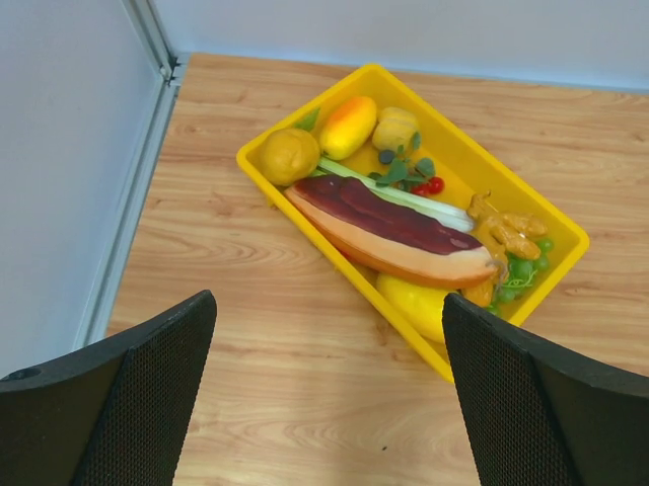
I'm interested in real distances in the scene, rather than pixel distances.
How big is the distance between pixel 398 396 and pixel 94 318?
0.38 m

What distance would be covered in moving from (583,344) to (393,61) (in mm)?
490

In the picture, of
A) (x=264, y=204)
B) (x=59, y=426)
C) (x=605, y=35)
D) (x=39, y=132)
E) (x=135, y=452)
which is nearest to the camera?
(x=59, y=426)

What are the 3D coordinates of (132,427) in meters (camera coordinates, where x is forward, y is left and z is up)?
(0.088, 0.045, -0.041)

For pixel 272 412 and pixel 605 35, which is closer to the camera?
pixel 272 412

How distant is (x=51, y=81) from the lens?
0.42 metres

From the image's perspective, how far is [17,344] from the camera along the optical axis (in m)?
0.40

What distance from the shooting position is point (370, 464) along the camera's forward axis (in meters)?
0.41

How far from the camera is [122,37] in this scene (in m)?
0.54

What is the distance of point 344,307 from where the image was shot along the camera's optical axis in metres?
0.48

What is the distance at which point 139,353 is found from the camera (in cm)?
9.1

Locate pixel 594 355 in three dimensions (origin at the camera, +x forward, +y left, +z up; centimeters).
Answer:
(46.5, -31.3, -13.1)

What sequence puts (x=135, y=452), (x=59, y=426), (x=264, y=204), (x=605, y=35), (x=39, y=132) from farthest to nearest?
(x=605, y=35) > (x=264, y=204) > (x=39, y=132) > (x=135, y=452) > (x=59, y=426)

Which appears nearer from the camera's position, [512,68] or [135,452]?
[135,452]

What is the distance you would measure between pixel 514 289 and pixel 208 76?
1.754 feet

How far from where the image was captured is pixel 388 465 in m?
0.41

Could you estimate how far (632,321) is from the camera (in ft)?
1.58

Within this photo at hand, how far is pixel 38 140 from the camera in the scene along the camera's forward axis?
1.332ft

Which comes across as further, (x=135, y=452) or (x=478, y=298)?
(x=478, y=298)

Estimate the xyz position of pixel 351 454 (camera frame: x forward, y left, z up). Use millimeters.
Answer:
(418, -21, -221)

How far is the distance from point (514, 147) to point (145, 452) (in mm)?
611

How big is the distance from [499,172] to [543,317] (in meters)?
0.19
